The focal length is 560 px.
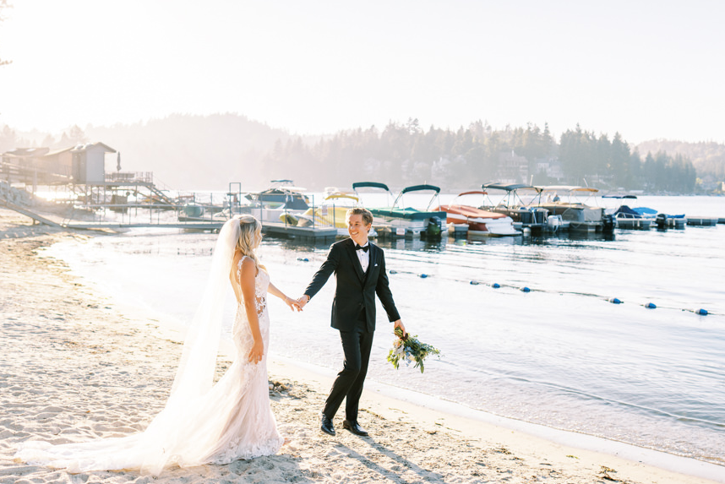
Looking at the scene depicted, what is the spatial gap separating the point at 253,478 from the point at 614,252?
33673mm

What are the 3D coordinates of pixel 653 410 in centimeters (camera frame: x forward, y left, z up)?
(837, -436, -250)

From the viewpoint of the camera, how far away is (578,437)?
7.26 meters

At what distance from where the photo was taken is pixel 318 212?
41676 mm

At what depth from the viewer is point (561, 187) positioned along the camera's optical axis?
1824 inches

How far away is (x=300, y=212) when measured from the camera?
42.8 meters

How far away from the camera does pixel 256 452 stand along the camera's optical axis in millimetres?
5308

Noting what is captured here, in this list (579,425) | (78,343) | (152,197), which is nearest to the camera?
(579,425)

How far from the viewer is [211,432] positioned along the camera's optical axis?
5173mm

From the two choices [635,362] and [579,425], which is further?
[635,362]

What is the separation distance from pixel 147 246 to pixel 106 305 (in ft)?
58.6

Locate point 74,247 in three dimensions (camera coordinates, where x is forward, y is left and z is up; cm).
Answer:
(2708, 1354, -19)

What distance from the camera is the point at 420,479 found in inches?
207

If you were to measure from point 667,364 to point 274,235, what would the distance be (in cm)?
3299

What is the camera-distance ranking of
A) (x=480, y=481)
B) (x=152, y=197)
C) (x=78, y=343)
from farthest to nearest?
(x=152, y=197), (x=78, y=343), (x=480, y=481)

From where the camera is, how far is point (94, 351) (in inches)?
359

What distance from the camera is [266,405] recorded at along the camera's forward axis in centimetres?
541

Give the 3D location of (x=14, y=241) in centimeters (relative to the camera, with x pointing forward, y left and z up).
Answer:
(2529, 1522, 9)

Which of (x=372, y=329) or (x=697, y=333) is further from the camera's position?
(x=697, y=333)

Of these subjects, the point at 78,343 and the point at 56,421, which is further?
the point at 78,343

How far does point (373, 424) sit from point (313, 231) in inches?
1202

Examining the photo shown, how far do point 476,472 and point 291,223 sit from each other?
120 feet

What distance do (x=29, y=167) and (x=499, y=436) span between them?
2202 inches
